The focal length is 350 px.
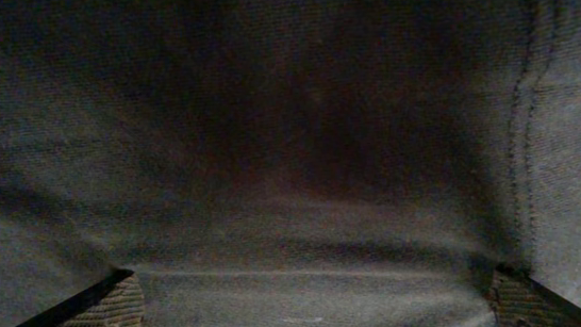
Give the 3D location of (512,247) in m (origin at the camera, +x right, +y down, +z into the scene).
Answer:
(0.059, 0.022, 0.089)

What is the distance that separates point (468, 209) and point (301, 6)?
2.44 inches

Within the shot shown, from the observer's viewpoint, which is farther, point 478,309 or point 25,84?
point 478,309

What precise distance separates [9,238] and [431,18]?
0.116 metres

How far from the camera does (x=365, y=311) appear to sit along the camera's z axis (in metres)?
0.111

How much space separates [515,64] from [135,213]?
9.3 cm

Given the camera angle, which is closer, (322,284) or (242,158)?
(242,158)

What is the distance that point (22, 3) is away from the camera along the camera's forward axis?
0.208 ft

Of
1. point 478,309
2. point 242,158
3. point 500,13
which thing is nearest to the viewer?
point 500,13

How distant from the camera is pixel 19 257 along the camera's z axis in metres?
0.100

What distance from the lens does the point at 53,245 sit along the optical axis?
9.7cm

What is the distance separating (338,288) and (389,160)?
0.048 m

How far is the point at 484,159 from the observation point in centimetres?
7.5

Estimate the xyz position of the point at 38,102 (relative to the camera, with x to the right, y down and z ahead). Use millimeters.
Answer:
(-53, -13, 74)

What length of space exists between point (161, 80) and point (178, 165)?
0.021 meters

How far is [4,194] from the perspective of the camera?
0.088 meters

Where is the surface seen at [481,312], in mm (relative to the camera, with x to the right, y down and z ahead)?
(60, 47, 105)

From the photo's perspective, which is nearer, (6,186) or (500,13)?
(500,13)

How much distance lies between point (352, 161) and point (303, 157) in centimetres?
1.1

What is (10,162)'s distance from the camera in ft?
0.275

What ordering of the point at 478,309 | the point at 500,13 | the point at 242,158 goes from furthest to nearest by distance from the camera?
the point at 478,309 > the point at 242,158 > the point at 500,13

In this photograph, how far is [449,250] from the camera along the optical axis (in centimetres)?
9.2

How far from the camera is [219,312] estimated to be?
115 millimetres
